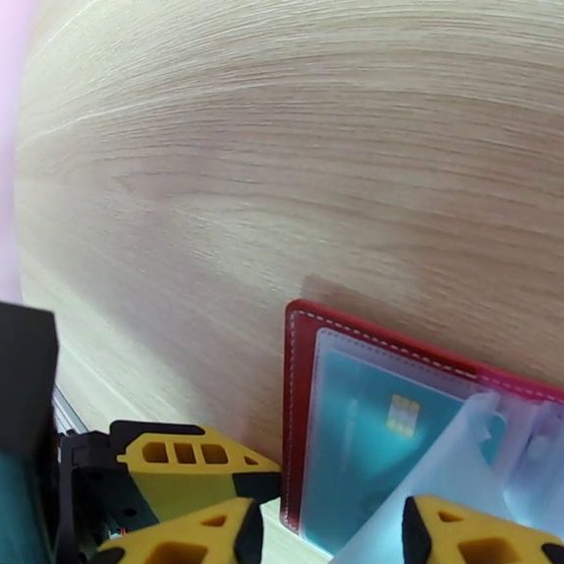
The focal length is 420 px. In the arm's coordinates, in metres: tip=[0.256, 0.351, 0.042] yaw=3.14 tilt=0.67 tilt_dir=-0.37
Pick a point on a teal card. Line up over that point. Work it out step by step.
Teal card: at (375, 421)
Spot straight below the gripper: (393, 462)
Error right in the picture: about -0.006 m
Error up in the picture: about 0.012 m
Picture right, in the arm's axes = (cos(yaw), sin(yaw)) = (cos(3.14), sin(3.14)) = (-1.000, 0.002)
Picture up, in the arm's axes = (-sin(yaw), cos(yaw)) = (-0.002, -1.000)
Move = error right * picture right + error up * picture up = -0.006 * (-1.000, 0.002) + 0.012 * (-0.002, -1.000) = (0.006, -0.012) m
Target = tip + move = (0.256, 0.351) + (0.006, -0.012) = (0.262, 0.339) m
Length of the move = sqrt(0.006^2 + (-0.012)^2) = 0.013 m
Lined up before moving (within 0.02 m)? 0.013 < 0.02, so yes
